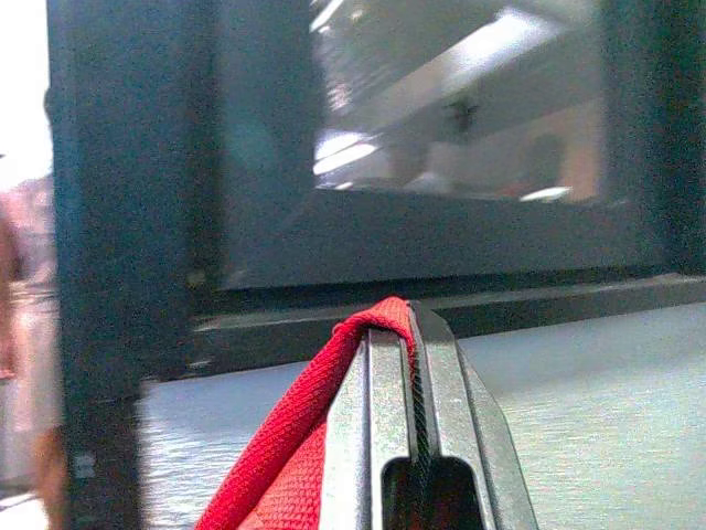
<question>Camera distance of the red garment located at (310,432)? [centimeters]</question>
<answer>~9.1 centimeters.</answer>
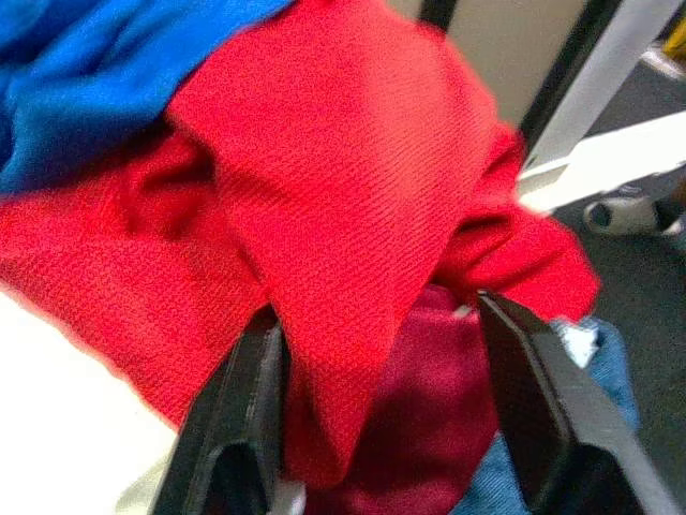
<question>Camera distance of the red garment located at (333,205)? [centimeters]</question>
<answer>~9.3 centimeters.</answer>
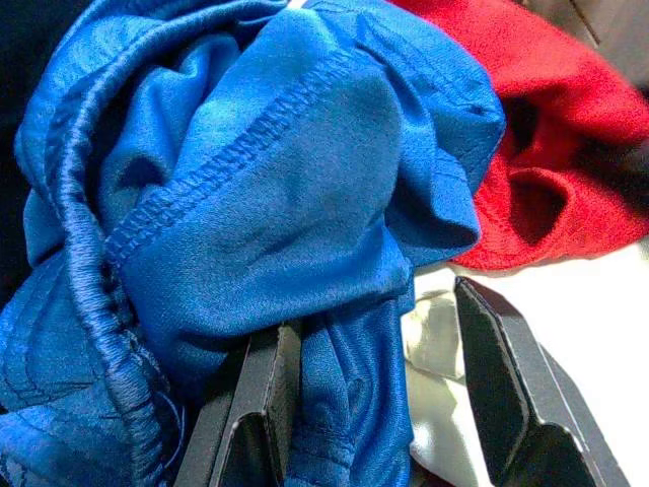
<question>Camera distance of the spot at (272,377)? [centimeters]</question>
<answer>~7.1 centimeters.</answer>
